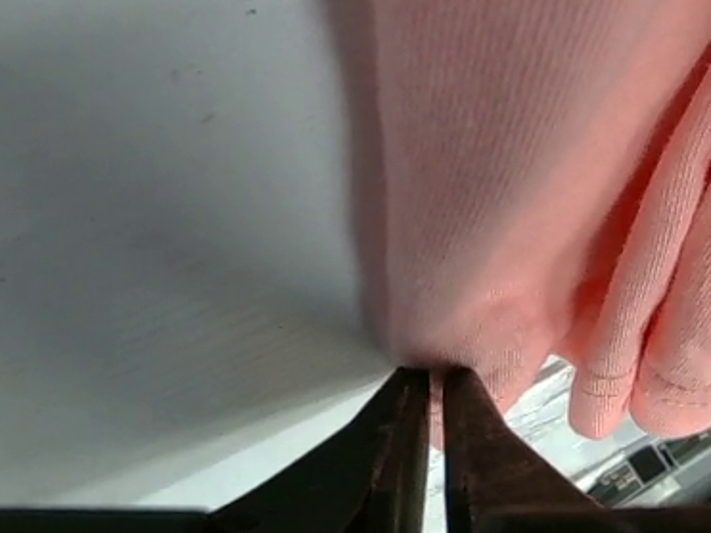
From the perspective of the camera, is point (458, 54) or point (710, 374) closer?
point (458, 54)

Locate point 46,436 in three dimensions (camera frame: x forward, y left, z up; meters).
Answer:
(0.105, 0.041, -0.023)

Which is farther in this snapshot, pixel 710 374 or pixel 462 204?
pixel 710 374

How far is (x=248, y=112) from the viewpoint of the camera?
0.230 ft

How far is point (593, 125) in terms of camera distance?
0.082 meters

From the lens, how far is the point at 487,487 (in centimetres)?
7.8

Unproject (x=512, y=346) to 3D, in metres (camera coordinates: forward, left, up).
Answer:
(0.135, -0.029, -0.015)

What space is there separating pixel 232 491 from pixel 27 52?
0.049 meters

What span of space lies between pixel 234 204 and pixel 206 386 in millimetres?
43

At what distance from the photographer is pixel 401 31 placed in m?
0.065

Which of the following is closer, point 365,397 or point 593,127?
point 593,127

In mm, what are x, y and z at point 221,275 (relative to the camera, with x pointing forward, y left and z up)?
(92, 16, -1)

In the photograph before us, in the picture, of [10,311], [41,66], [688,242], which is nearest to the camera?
[41,66]

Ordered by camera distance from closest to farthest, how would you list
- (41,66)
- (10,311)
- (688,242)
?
(41,66) → (10,311) → (688,242)

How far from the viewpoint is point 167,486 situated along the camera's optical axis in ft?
0.473

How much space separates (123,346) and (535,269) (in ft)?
0.203

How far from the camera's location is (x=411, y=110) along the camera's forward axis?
0.074 metres

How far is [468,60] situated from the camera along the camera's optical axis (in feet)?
0.218

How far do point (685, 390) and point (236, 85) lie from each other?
10.7 centimetres

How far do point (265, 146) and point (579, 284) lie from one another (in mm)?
75

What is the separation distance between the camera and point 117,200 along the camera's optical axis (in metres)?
0.073

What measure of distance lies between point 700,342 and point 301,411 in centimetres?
7.4

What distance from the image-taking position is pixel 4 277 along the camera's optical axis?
0.246ft
